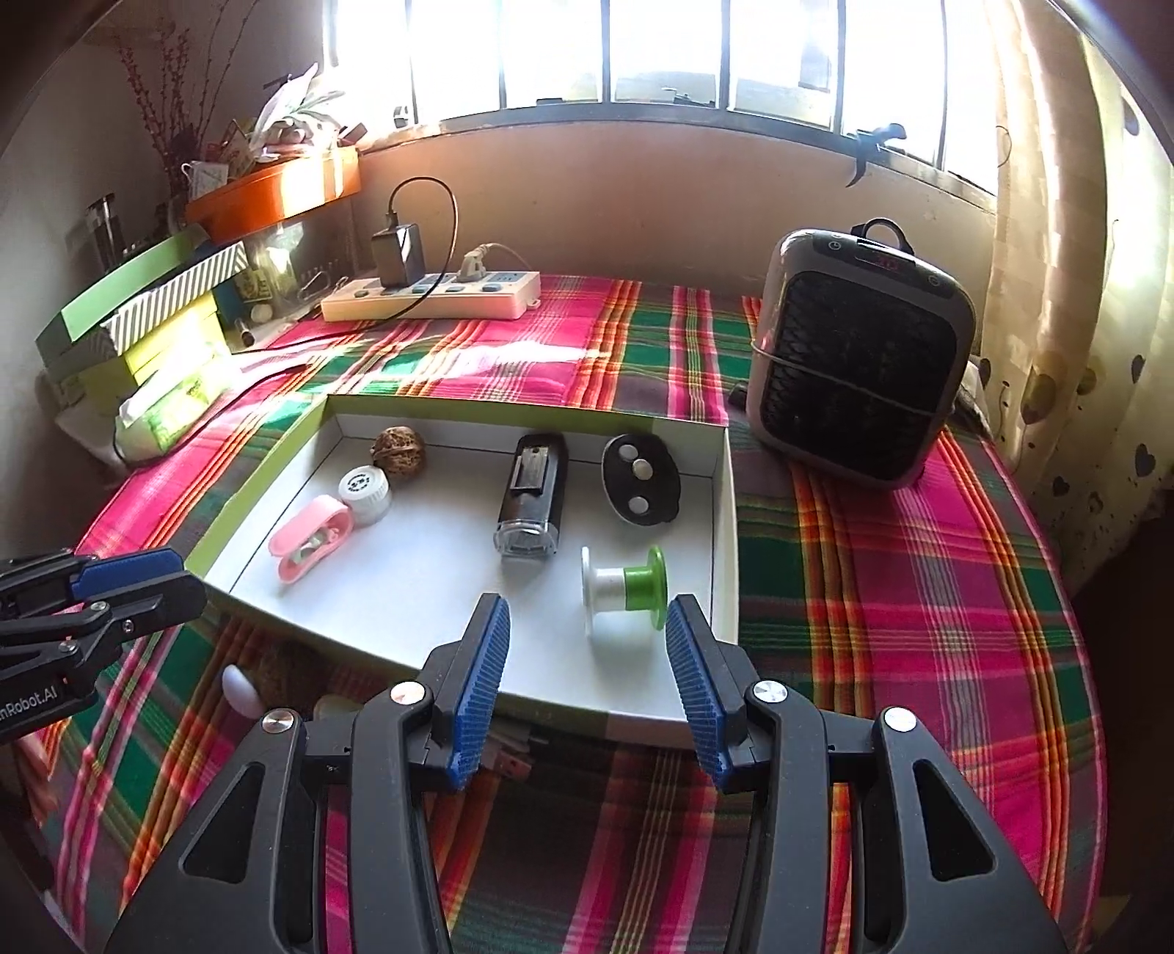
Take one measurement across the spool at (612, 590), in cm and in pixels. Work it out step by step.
Actual span ≈ 3.1 cm
Edges: (582, 592), (667, 588)
Span in the image = √((667 − 582)² + (592 − 588)²) = 85 px
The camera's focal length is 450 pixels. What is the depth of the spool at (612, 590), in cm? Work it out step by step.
Distance = focal length × actual span / span in the image = 450 × 3.1 / 85 = 16.4 cm
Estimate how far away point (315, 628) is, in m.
0.174
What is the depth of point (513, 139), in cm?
44.1
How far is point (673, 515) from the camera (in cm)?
21.3
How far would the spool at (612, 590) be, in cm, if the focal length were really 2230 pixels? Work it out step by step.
Distance = focal length × actual span / span in the image = 2230 × 3.1 / 85 = 81.3 cm
